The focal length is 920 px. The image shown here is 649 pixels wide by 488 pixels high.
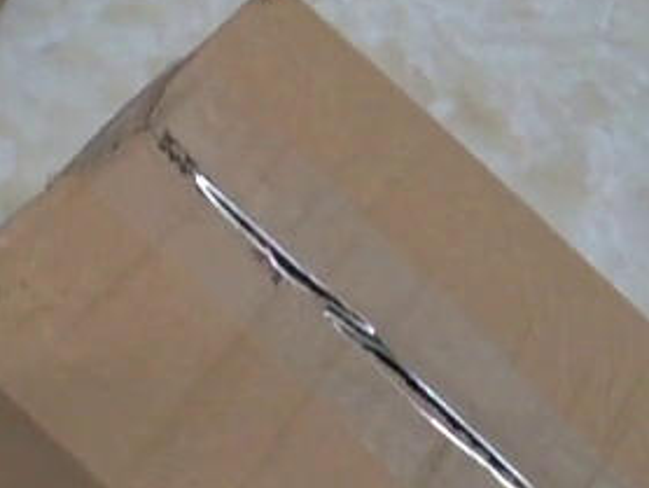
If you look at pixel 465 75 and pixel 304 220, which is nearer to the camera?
pixel 304 220

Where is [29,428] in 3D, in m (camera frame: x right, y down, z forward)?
(-0.057, 0.036, 0.170)

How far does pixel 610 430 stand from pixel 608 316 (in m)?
0.031

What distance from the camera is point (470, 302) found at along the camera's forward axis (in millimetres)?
230

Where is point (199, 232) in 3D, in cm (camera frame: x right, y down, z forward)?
(-2.7, -0.3, 20.0)

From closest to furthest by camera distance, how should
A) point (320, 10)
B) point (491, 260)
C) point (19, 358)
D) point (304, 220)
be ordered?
point (19, 358) < point (304, 220) < point (491, 260) < point (320, 10)

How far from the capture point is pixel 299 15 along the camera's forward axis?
0.237m

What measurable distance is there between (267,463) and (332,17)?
336mm

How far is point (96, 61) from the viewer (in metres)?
0.403

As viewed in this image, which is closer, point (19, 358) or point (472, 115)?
point (19, 358)

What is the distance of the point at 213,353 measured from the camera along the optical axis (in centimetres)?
19.1

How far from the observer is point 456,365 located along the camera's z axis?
22.1 centimetres

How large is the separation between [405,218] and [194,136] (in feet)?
0.183

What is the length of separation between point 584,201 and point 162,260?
14.60 inches

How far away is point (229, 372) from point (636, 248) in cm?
38.4

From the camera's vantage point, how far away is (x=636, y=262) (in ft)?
1.718

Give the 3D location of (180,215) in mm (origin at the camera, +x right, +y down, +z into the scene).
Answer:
(-31, -6, 199)

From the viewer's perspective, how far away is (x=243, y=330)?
19.6 centimetres

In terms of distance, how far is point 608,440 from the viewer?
23.6 cm

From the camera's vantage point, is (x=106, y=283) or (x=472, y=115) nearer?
(x=106, y=283)

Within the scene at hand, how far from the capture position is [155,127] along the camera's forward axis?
203mm

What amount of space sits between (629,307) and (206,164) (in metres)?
0.121

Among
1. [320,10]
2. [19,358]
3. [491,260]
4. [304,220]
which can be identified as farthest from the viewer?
[320,10]
